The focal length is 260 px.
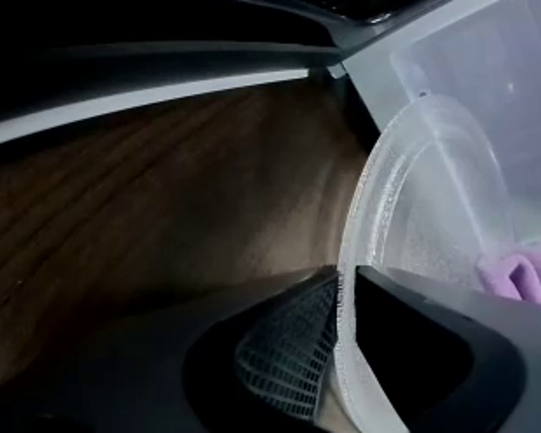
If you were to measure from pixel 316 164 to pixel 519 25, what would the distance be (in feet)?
1.242

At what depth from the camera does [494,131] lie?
310 millimetres

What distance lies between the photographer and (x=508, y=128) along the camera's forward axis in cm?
29.2

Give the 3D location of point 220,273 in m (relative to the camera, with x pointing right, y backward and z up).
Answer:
(-0.017, -0.094, -0.019)

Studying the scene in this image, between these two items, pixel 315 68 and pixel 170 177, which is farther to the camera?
pixel 315 68

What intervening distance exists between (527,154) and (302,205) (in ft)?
1.431

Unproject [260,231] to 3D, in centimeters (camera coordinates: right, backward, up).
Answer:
(-0.4, -10.9, -0.6)

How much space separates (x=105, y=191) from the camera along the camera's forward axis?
0.231ft

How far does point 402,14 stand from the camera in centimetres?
7.8

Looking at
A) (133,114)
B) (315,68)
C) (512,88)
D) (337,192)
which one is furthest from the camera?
(512,88)

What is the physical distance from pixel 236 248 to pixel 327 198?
0.064 m

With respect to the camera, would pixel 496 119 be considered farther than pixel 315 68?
Yes

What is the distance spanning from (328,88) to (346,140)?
0.038 m

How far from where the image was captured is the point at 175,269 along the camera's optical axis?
0.083m

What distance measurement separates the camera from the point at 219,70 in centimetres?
7.6

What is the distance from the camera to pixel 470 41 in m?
0.248

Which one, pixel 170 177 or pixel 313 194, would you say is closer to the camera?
pixel 170 177

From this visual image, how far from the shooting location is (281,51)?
0.081 meters

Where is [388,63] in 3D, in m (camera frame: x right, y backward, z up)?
(0.069, -0.131, 0.092)

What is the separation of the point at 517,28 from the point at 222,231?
0.437 meters

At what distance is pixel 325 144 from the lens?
14.8 centimetres

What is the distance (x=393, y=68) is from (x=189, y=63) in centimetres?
12.9

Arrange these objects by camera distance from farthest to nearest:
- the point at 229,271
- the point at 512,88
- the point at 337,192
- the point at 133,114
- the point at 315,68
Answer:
the point at 512,88 → the point at 337,192 → the point at 315,68 → the point at 229,271 → the point at 133,114
